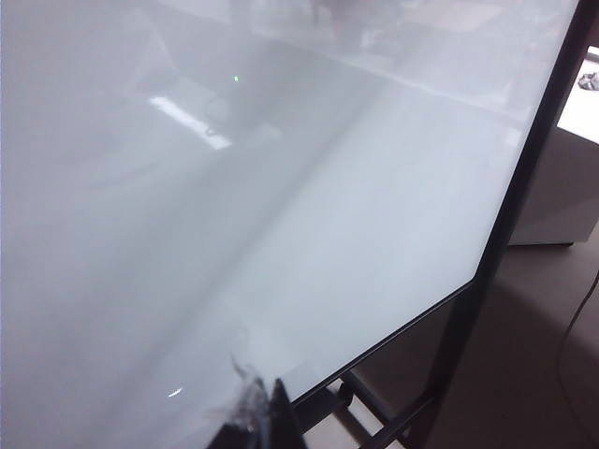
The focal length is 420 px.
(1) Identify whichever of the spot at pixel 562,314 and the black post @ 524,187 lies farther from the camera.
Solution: the spot at pixel 562,314
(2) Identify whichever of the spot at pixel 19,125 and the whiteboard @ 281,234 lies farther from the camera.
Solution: the whiteboard @ 281,234
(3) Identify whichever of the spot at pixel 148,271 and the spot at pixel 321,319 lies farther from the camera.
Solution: the spot at pixel 321,319
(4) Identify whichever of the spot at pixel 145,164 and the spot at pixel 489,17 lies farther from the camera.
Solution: the spot at pixel 489,17
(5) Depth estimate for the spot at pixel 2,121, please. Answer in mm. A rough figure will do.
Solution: approx. 201 mm
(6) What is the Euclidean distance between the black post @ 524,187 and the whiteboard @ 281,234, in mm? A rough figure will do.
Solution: approx. 401 mm
